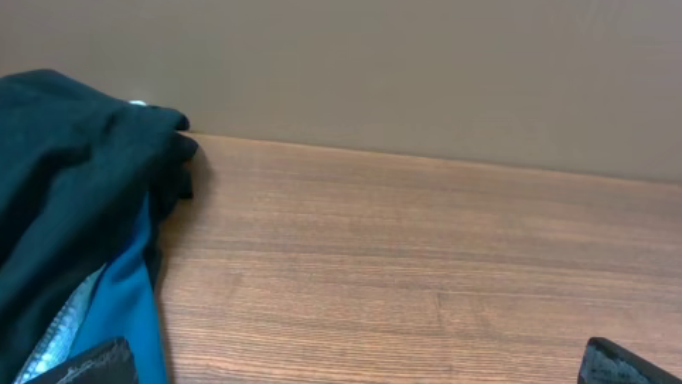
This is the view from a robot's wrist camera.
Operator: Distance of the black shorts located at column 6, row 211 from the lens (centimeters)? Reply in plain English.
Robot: Relative to the camera, the black shorts located at column 6, row 211 sits at a depth of 29.2 cm.
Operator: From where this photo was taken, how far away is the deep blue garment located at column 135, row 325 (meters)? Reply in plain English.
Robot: The depth of the deep blue garment located at column 135, row 325 is 0.301 m.
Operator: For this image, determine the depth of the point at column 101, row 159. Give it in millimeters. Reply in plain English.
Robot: In this image, the depth of the point at column 101, row 159 is roughly 373 mm.
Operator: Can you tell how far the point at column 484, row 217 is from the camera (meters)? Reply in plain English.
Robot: The camera sees the point at column 484, row 217 at a depth of 0.502 m.
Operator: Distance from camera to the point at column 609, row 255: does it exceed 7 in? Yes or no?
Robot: Yes
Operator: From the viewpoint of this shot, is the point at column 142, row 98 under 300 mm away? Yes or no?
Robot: No
